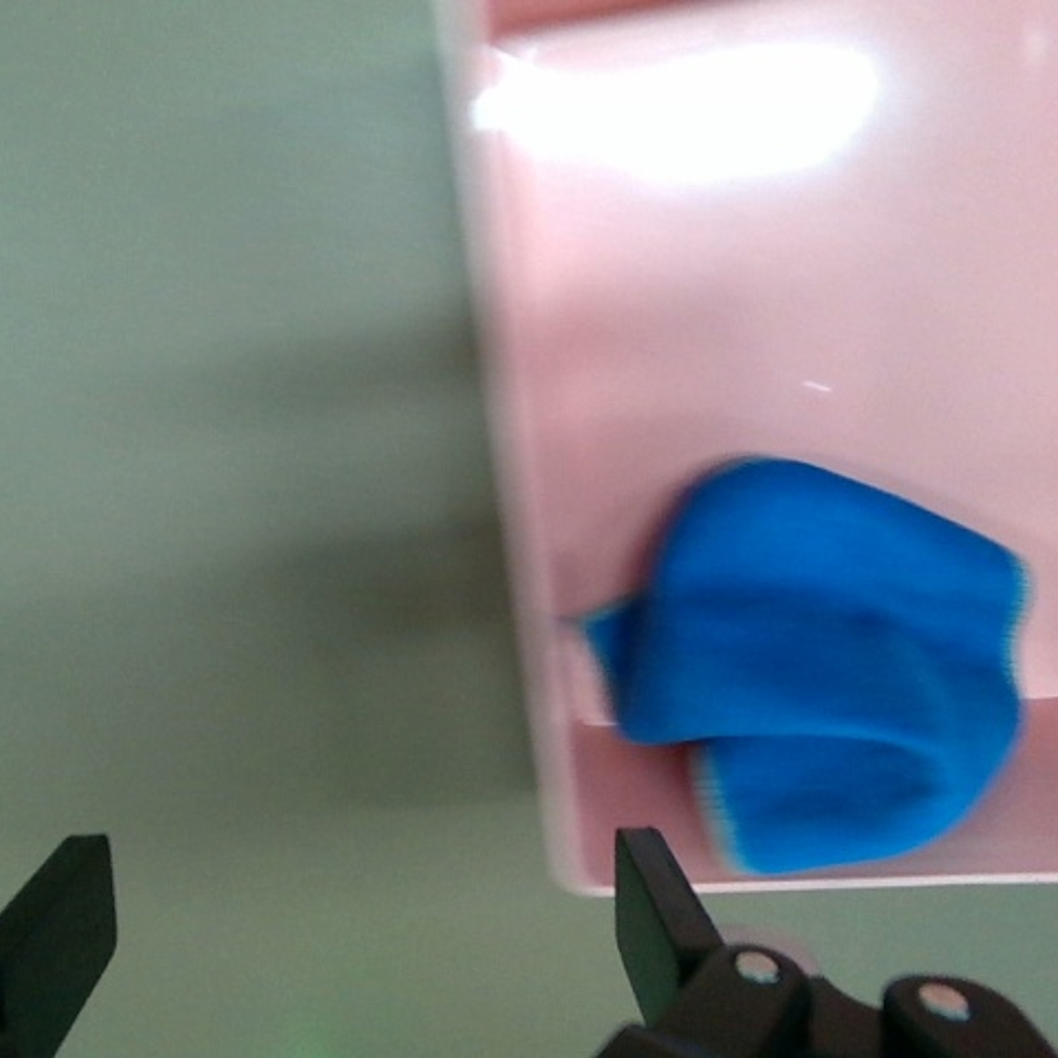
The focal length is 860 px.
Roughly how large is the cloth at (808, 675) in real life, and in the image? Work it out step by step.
Actual size ≈ 15.2 cm
Endpoints: (707, 800), (940, 515)
Apparent size = √((940 − 707)² + (800 − 515)²) = 368 px
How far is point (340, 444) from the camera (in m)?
0.377
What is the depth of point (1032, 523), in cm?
35.2
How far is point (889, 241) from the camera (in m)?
0.321
